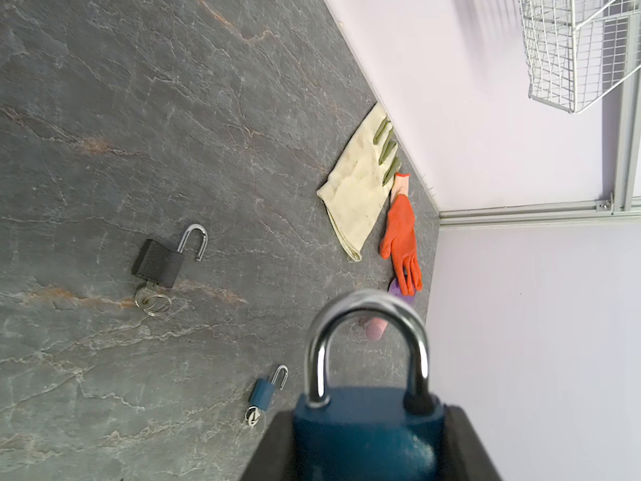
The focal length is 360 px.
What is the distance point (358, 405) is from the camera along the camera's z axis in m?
0.089

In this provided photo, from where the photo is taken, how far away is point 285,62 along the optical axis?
0.442m

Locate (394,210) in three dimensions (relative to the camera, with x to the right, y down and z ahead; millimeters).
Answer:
(140, -51, 641)

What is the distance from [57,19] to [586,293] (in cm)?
88.0

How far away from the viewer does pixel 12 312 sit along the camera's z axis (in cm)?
24.5

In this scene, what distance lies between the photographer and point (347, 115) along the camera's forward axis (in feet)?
1.806

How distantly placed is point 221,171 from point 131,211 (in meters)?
0.093

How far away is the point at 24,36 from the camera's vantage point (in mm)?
250

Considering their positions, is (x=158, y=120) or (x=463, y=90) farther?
(x=463, y=90)

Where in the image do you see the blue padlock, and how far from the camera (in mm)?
[368,470], 82 mm

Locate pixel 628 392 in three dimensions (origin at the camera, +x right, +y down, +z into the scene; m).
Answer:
(0.552, 0.255, 0.585)

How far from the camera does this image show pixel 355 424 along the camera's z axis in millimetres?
82

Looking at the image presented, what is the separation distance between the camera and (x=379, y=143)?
60.5cm

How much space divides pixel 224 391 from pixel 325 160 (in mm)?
296

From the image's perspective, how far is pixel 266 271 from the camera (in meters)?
0.411

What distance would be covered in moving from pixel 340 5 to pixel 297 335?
0.453 metres

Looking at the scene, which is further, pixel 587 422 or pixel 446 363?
pixel 446 363

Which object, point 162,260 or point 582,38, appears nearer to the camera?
point 162,260
